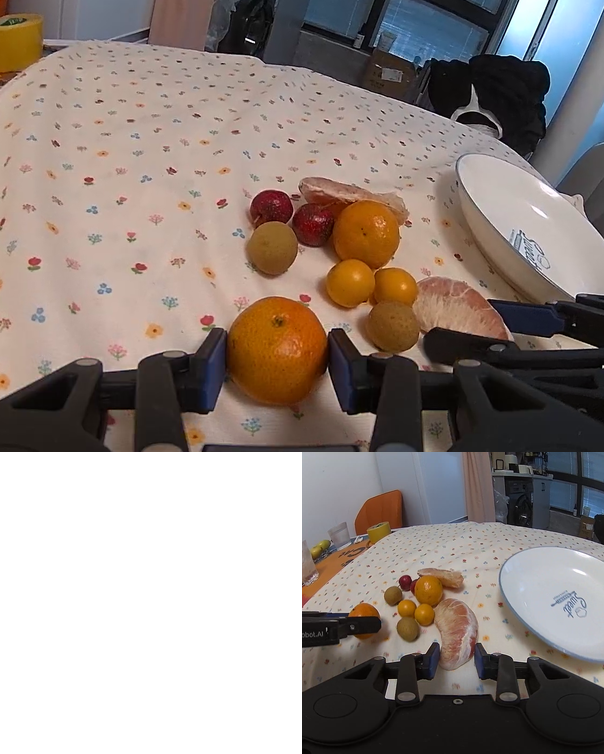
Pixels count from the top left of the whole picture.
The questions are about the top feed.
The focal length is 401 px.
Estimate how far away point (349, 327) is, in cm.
20.0
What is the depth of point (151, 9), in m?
0.980
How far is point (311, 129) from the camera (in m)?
0.368
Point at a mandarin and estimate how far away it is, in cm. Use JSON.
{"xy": [277, 350], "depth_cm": 13.4}
